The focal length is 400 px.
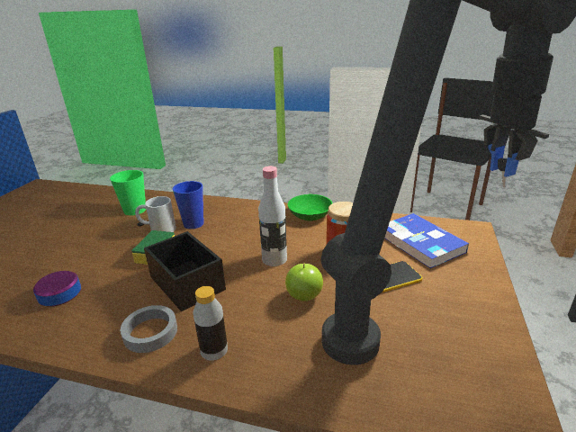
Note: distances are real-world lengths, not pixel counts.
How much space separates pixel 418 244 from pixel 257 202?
1.655 ft

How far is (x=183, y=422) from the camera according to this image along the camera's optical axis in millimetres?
1465

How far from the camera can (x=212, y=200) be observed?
125.0cm

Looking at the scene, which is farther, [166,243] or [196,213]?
[196,213]

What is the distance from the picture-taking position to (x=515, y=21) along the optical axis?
0.567 metres

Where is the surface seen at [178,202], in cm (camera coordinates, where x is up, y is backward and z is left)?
(3.7, -105.4, 28.8)

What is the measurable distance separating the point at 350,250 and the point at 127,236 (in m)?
0.705

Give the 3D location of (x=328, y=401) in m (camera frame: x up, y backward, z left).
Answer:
(-0.286, -0.615, -0.063)

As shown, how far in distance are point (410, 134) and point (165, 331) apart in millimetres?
535

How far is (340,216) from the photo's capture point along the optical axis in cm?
88.1

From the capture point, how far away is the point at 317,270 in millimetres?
808

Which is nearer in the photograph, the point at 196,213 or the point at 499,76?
the point at 499,76

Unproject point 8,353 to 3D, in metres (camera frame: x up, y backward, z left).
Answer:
(-0.247, -0.721, 0.504)

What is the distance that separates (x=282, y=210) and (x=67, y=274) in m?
0.488

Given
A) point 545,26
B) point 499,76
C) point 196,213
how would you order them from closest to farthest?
point 545,26 < point 499,76 < point 196,213

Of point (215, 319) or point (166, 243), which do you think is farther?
point (166, 243)

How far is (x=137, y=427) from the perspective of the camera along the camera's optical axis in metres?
1.452

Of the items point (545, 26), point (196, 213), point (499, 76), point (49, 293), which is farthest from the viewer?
point (196, 213)

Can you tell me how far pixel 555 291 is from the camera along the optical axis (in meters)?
2.043

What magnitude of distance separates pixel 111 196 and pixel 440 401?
43.85 inches

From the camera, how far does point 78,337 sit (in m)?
0.749

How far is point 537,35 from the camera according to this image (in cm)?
56.1

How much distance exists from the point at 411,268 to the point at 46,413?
4.869 ft
